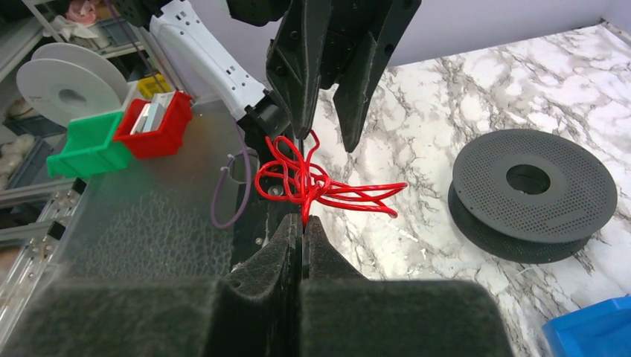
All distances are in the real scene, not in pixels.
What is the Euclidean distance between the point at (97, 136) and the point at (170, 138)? 207mm
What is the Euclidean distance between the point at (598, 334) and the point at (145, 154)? 839mm
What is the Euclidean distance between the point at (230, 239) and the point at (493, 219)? 413mm
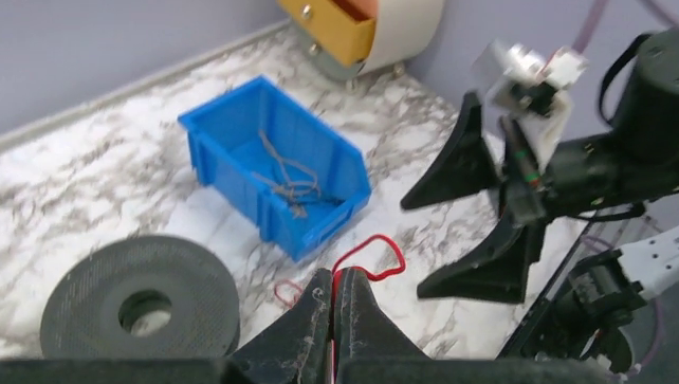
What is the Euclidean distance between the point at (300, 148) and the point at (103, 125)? 316mm
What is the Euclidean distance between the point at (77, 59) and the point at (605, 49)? 814mm
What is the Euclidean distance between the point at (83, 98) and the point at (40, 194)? 190mm
